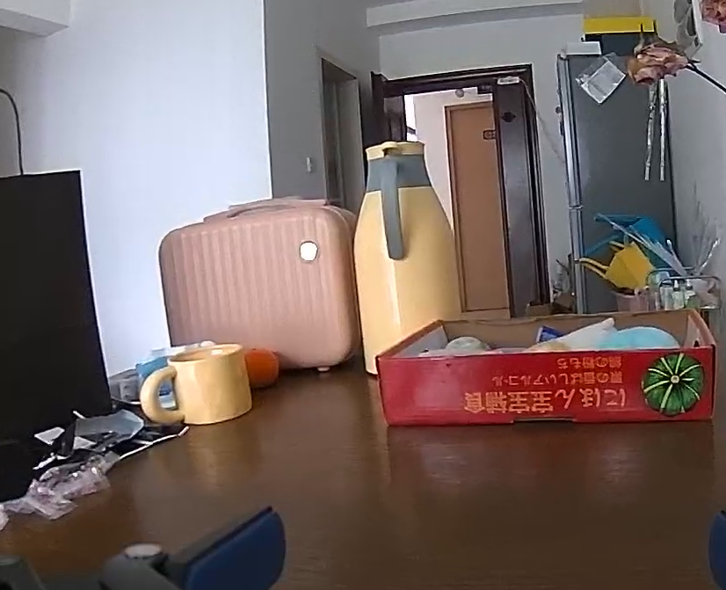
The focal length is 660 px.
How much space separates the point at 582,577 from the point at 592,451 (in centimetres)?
19.9

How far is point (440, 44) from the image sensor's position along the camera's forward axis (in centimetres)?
501.6

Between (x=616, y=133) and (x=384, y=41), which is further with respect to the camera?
(x=384, y=41)

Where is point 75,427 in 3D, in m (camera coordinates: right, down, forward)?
(-0.305, 0.128, 0.628)

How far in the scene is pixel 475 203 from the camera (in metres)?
5.425

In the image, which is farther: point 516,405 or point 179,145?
point 179,145

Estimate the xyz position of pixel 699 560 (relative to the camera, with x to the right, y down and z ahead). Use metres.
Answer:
(0.186, 0.150, 0.312)

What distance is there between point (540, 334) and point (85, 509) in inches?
21.60

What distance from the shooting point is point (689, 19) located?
87.21 inches

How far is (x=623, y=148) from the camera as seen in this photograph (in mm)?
3178

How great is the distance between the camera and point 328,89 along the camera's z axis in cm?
426.2

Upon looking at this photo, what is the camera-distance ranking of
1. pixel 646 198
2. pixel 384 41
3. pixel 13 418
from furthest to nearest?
pixel 384 41, pixel 646 198, pixel 13 418

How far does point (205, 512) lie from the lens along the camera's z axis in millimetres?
495

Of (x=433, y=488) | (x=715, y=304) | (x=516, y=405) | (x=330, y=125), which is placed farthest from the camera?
(x=330, y=125)

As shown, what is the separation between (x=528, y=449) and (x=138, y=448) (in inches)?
16.47

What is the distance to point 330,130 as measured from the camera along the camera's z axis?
428.9 centimetres

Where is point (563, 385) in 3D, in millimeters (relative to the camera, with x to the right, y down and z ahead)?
(185, 83, 581)

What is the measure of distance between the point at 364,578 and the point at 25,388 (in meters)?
0.534

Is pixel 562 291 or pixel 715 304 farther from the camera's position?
pixel 562 291

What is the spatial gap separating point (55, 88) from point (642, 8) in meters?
3.567

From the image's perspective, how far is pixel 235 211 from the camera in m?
1.020

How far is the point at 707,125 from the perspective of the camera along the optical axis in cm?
221.3

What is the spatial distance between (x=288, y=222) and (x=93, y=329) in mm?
312
